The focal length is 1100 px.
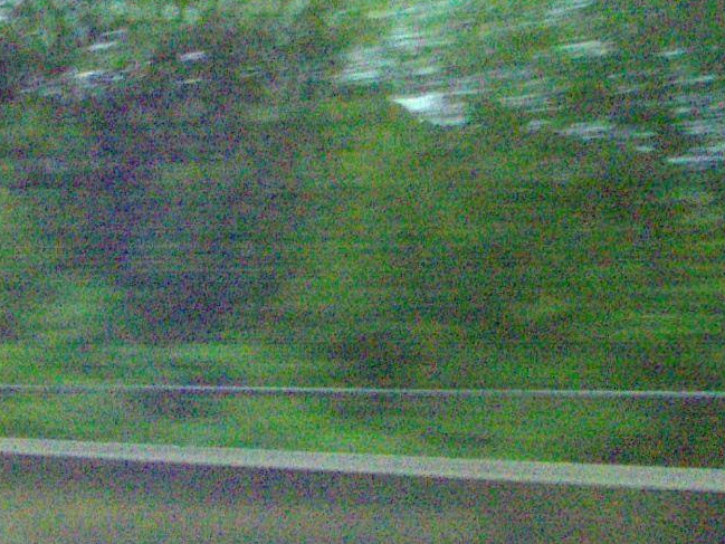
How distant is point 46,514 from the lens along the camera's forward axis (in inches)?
265

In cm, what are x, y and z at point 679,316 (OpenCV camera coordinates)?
(361, 52, 1375)

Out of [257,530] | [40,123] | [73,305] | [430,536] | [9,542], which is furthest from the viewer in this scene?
[40,123]

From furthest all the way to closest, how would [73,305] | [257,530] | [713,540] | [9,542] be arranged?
[73,305] > [9,542] > [257,530] > [713,540]

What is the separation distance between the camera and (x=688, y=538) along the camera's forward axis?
5.34 meters

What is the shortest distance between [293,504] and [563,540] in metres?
1.44

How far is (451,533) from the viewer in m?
5.71

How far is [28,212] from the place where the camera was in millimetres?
22545

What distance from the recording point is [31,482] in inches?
267

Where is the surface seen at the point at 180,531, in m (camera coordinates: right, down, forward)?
(-1.08, 1.48, 6.37)

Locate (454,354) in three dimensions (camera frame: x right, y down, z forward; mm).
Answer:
(1300, 1198, 16957)

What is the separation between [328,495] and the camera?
5985mm

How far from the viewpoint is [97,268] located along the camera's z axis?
21404 mm

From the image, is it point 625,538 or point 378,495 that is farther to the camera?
point 378,495

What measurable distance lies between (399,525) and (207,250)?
562 inches

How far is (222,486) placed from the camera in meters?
6.26

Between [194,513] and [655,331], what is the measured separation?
840 cm

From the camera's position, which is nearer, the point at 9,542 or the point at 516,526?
the point at 516,526

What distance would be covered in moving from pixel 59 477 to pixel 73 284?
11.6 metres

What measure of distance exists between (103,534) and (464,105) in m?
9.54

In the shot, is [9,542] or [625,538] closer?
[625,538]

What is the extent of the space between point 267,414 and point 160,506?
4954 mm

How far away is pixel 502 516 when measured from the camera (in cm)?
566
